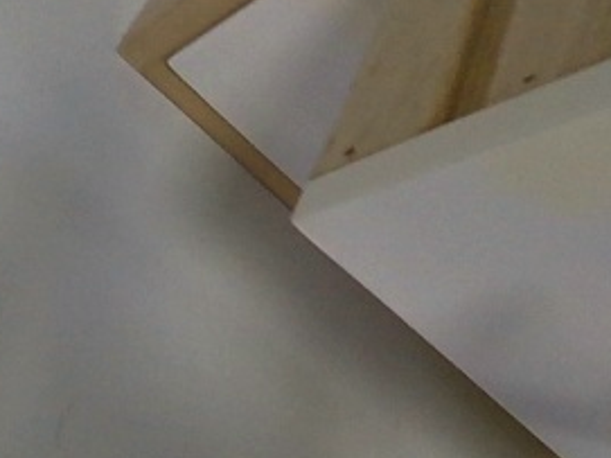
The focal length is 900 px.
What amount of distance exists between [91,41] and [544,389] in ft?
0.565

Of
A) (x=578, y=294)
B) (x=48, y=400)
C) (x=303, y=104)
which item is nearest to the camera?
(x=578, y=294)

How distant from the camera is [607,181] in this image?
0.389ft

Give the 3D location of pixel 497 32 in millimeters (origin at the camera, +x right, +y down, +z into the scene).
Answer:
(29, -30, 141)

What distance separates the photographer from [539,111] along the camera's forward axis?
0.118 meters

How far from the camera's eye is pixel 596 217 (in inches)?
4.89

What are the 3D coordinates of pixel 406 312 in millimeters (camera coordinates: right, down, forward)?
(16, 14, 151)

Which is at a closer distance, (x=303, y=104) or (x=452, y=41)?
(x=452, y=41)

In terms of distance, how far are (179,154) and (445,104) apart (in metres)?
0.154

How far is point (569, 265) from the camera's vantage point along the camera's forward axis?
132mm

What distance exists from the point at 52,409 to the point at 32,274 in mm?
36

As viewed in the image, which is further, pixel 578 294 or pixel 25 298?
pixel 25 298

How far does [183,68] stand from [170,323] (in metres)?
0.075

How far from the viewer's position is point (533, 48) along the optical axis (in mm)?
128

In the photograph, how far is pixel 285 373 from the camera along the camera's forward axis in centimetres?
28.4

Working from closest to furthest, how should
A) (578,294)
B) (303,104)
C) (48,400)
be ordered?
(578,294)
(48,400)
(303,104)

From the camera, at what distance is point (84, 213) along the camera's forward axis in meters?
0.248

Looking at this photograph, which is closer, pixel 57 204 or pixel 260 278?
pixel 57 204

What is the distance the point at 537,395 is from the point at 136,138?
152 mm

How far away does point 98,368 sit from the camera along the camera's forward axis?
23.8 centimetres

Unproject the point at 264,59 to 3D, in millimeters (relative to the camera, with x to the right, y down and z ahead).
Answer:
(-12, -47, 251)

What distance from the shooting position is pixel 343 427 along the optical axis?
295mm

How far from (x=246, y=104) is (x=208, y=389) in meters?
0.084
